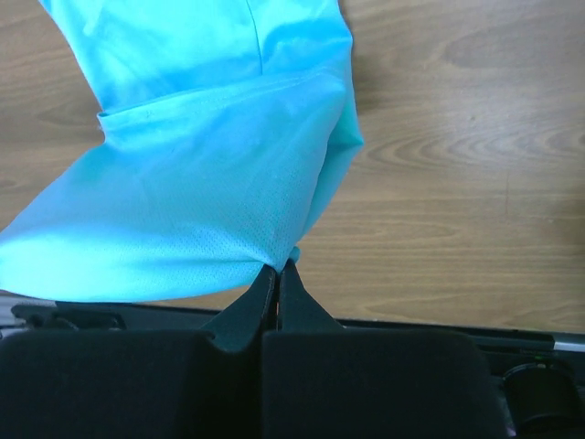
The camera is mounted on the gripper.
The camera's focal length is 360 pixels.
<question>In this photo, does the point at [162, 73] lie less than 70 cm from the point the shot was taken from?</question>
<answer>yes</answer>
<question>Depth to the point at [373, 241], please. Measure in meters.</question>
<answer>0.338 m</answer>
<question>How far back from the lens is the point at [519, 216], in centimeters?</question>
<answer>29.2 cm</answer>
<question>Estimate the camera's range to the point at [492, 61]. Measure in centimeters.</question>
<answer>24.3 cm</answer>
